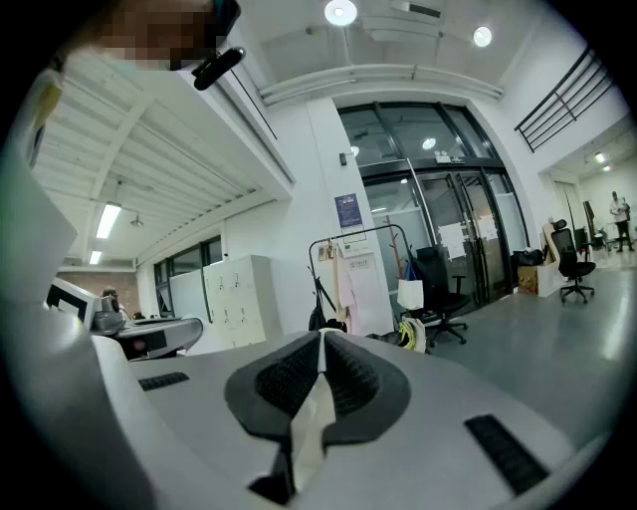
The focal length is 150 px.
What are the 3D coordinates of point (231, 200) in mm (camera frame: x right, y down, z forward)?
(-1559, -972, 2254)

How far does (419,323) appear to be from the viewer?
1313 mm

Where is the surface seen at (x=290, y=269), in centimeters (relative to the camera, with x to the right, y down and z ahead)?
(-46.6, 17.0, 211.6)

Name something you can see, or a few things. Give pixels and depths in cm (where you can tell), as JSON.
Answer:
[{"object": "office chair", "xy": [445, 289], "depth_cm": 192.0}, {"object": "cloth", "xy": [314, 412]}]

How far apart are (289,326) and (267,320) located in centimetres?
40.4

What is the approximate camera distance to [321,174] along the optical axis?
2.115 metres

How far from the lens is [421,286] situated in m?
1.288

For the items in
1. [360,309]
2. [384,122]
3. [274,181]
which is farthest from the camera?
[384,122]

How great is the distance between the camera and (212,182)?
168.2 centimetres

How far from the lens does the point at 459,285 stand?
1609mm

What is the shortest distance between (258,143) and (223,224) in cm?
168.0

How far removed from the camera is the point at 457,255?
6.608 ft

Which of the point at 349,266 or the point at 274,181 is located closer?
the point at 274,181

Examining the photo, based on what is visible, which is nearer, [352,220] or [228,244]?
[352,220]

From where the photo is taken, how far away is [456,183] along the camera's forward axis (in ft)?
6.533

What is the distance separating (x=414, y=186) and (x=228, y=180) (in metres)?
2.892

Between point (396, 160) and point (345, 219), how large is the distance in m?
1.489

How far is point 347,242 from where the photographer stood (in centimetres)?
198.1
